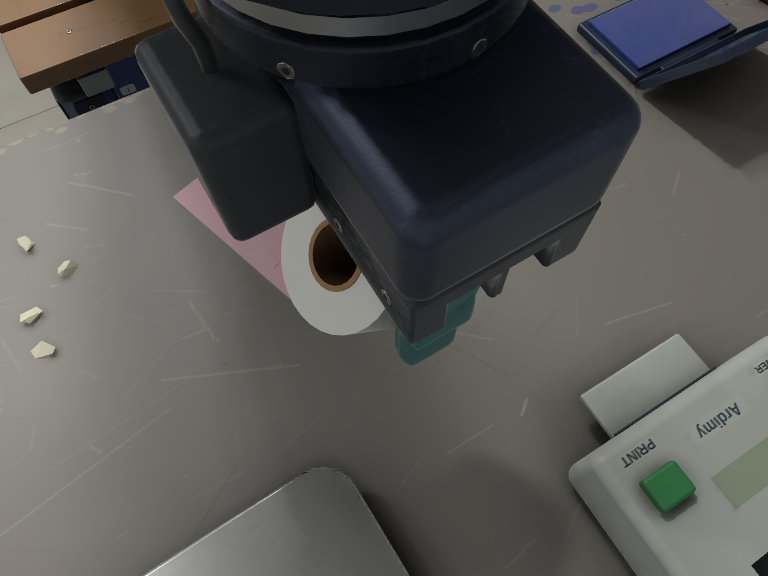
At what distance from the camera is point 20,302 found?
37.3 cm

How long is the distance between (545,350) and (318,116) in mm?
288

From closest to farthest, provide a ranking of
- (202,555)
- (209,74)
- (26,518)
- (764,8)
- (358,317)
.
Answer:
1. (209,74)
2. (358,317)
3. (202,555)
4. (26,518)
5. (764,8)

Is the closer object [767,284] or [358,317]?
[358,317]

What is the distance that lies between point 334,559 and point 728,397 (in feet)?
0.68

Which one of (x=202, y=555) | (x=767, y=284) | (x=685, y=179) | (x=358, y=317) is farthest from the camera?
(x=685, y=179)

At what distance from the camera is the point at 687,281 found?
0.38 m

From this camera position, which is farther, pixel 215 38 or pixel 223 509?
pixel 223 509

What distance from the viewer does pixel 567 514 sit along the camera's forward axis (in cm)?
31.8

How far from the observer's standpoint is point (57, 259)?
386 mm

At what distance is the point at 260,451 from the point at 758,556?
9.65 inches

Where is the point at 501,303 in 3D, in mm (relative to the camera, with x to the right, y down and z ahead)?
(73, 10, 373)

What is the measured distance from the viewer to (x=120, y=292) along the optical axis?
37.6 cm

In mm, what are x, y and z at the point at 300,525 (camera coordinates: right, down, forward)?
(-41, 117, 293)

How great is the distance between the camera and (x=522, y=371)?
0.35 m

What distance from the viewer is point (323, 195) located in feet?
0.43

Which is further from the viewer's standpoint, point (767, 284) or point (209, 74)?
point (767, 284)

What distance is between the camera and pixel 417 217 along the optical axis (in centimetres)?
8.9

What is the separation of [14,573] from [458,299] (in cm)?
28.8

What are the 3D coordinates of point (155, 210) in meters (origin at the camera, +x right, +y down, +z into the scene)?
(-0.154, -0.052, 0.403)

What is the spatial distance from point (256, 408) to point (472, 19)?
0.29 metres

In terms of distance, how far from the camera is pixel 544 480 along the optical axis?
0.33m

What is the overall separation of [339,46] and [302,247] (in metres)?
0.12
